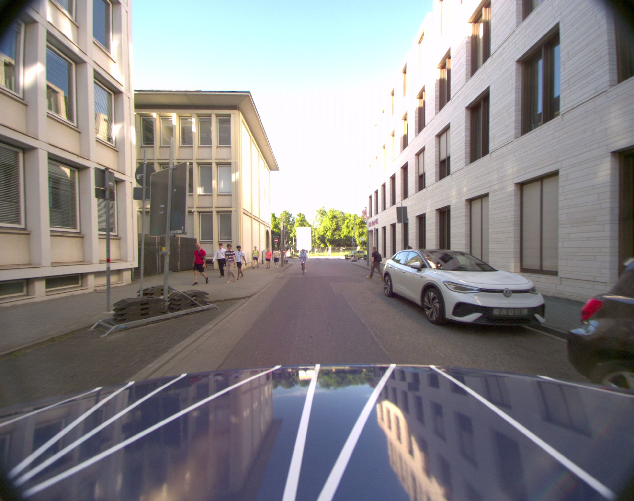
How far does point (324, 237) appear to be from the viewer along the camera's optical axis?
59.0 metres

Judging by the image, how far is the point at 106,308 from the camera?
5888 mm

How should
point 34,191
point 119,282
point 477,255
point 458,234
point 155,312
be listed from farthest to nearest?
point 458,234, point 477,255, point 119,282, point 34,191, point 155,312

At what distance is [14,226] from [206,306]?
15.9 feet

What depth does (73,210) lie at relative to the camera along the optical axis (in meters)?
6.75

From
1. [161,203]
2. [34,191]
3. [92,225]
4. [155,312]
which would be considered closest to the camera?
[155,312]

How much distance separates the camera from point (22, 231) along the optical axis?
5.53 m

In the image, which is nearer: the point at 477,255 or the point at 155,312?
the point at 155,312

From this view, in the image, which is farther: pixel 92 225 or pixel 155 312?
pixel 92 225

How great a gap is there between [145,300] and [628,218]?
38.7 feet

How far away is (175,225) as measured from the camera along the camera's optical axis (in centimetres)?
480

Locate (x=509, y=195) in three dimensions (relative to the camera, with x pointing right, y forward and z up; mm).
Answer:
(6607, 7676, 1974)

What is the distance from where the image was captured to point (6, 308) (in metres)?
5.12

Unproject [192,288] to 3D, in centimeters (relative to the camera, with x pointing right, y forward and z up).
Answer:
(-512, 906, -144)

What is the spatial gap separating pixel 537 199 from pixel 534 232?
105cm

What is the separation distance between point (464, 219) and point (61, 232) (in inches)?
569

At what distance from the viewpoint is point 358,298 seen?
7.69 meters

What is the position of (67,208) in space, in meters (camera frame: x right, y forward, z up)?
(-7.45, 6.60, 1.32)

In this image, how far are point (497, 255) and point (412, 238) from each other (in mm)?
6992

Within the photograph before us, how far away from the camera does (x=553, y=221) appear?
6496mm

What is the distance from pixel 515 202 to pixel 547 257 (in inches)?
78.8

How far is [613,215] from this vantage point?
16.7 ft

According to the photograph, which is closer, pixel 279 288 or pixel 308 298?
pixel 308 298
